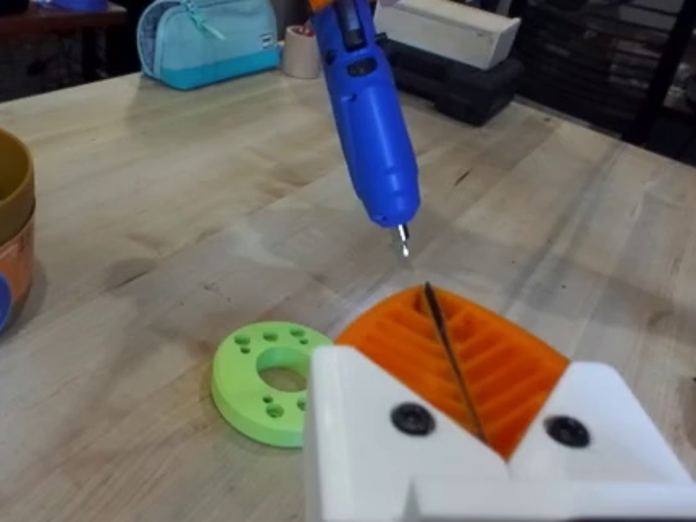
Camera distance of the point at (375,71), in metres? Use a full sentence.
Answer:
Seen from the camera, the point at (375,71) lies at a depth of 0.341m.
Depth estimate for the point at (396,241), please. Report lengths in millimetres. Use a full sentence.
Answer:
The camera sees the point at (396,241) at a depth of 518mm.
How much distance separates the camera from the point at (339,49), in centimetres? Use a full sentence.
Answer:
From the lens, the point at (339,49) is about 34.2cm away.
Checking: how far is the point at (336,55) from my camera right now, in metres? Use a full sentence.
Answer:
Along the camera's viewing axis, the point at (336,55) is 0.344m out.
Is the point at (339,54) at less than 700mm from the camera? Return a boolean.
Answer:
true
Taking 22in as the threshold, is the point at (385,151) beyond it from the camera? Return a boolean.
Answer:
false
